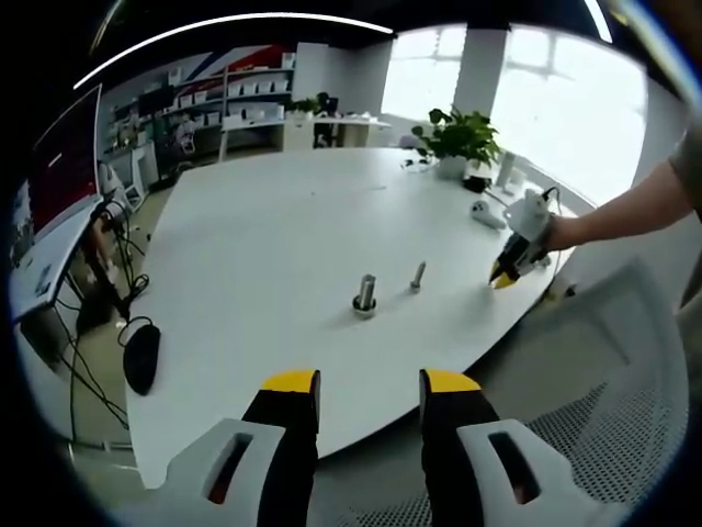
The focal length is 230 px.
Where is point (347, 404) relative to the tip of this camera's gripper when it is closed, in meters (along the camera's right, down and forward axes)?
(-0.019, 0.113, 0.121)

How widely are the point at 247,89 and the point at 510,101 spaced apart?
215.18 inches

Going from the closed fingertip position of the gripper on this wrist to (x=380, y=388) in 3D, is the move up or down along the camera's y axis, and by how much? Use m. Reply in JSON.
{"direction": "down", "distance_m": 0.100}

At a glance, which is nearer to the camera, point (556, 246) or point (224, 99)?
point (556, 246)

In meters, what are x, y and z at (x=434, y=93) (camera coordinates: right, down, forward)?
(1.283, -3.191, 3.249)

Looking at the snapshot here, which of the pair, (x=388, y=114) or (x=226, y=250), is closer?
(x=226, y=250)

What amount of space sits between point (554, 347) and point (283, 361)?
48.8 cm

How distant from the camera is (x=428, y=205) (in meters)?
0.720

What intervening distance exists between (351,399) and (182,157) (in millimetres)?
5515

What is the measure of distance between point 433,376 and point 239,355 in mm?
277

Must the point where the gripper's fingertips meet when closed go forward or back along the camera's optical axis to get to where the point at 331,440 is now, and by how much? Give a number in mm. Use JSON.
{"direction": "forward", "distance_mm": 84}

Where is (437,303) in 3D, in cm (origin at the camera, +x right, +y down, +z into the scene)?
(12.6, 6.1, 39.1)

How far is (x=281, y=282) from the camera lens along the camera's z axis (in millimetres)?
384

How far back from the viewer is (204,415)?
193 millimetres

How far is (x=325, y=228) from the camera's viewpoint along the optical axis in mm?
530

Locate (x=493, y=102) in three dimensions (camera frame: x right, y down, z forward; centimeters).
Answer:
(190.0, -245.3, 241.0)

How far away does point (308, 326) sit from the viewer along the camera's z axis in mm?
326

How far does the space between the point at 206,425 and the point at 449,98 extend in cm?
456.5

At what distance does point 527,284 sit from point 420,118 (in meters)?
4.448

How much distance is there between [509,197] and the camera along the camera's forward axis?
3.355 feet

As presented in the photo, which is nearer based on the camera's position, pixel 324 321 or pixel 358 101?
pixel 324 321

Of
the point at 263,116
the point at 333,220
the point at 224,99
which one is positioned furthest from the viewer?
the point at 224,99

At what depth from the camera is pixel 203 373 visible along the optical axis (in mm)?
235

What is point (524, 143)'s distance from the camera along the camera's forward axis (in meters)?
2.265

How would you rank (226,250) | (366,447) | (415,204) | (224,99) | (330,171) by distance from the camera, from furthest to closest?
(224,99)
(330,171)
(415,204)
(226,250)
(366,447)

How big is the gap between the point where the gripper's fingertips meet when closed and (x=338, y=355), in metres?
0.188

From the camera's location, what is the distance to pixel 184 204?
57.8cm
